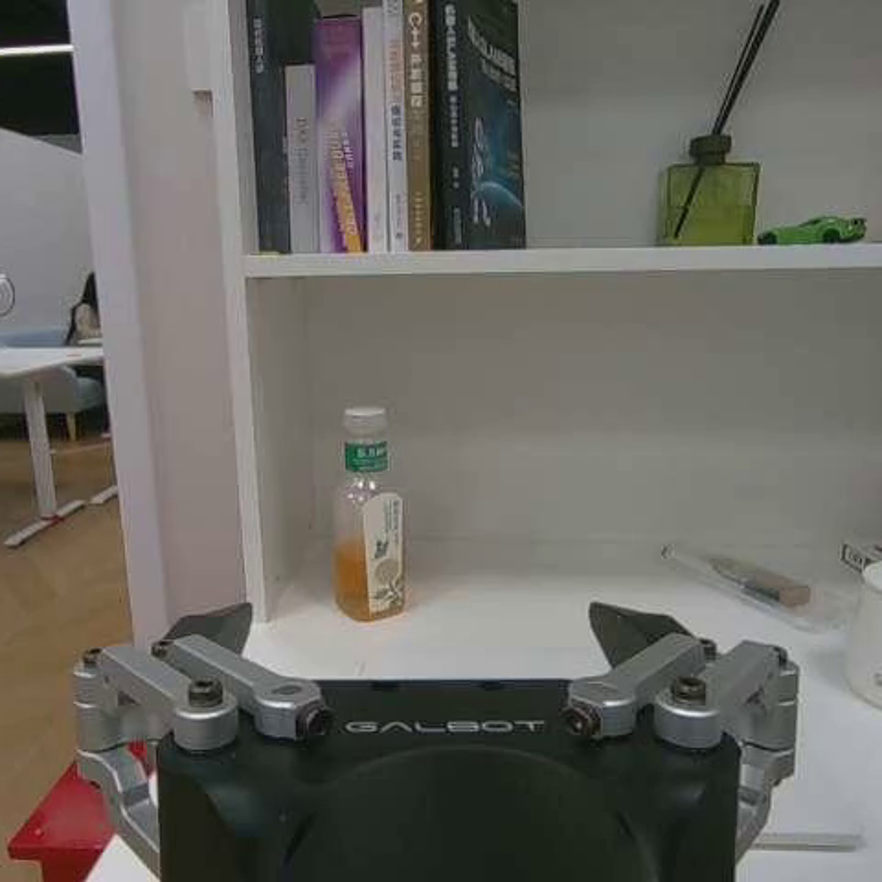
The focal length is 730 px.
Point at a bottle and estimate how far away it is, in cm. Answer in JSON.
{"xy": [368, 513], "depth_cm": 67.4}
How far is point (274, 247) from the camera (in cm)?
68.3
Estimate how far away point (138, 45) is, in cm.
82.1
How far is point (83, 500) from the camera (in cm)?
360.2
